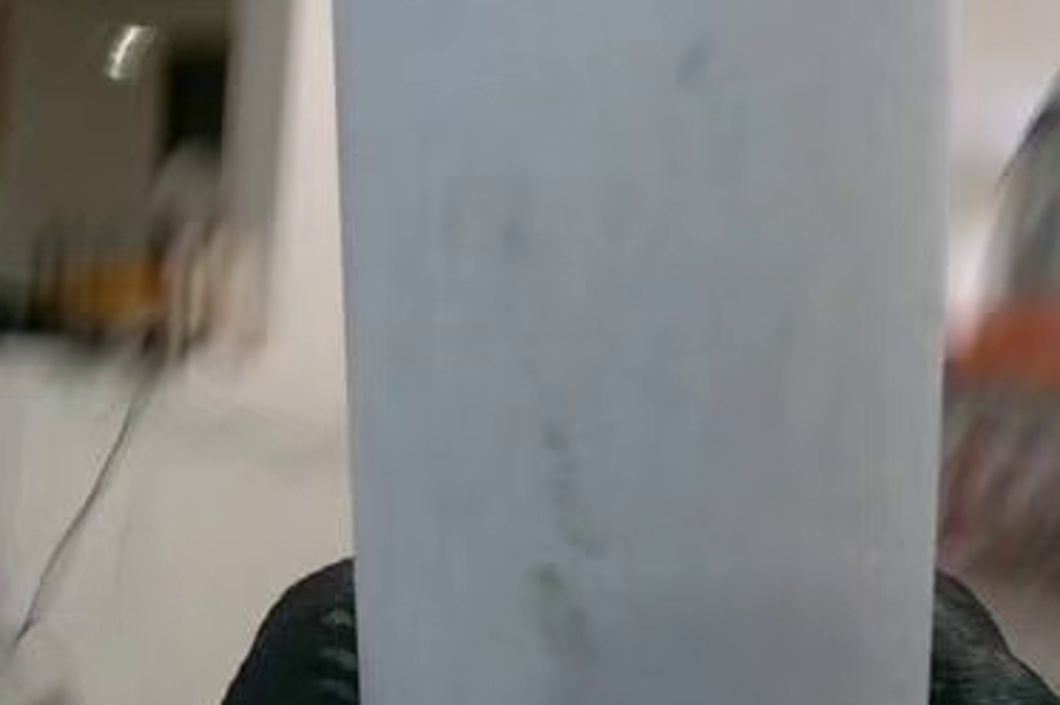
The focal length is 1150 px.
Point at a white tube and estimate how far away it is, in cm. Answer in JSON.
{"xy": [643, 86], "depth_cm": 5.6}
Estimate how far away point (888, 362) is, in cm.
6.1
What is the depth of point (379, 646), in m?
0.064
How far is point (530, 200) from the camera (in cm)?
5.7
